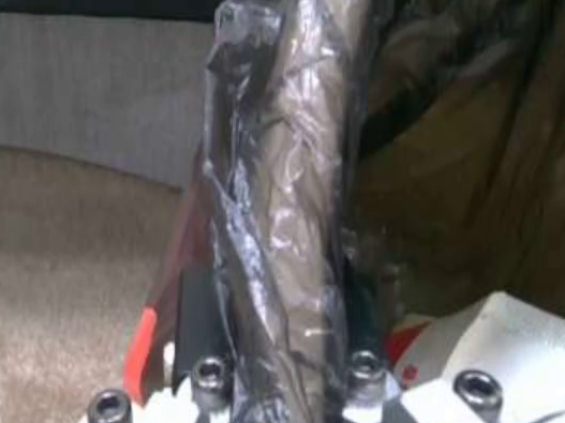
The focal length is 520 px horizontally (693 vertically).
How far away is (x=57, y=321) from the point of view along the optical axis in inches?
18.60

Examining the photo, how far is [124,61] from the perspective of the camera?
0.500 metres

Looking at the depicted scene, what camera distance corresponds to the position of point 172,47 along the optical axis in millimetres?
483

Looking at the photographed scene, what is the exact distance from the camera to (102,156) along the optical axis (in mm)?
568

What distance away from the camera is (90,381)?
0.447 m

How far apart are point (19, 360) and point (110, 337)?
0.083 metres

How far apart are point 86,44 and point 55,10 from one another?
11.3 cm

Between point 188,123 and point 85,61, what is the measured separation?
0.371 feet

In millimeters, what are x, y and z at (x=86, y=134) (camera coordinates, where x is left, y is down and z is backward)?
(217, -64, -556)

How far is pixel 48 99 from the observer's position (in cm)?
53.7

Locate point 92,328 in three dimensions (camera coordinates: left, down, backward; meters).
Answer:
(0.180, 0.083, -0.475)

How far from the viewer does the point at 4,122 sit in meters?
0.555

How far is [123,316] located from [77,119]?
0.177 metres

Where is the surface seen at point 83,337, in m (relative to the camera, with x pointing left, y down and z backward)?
(0.187, 0.089, -0.468)

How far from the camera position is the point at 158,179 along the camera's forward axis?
1.866 feet

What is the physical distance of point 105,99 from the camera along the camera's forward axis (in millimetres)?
528
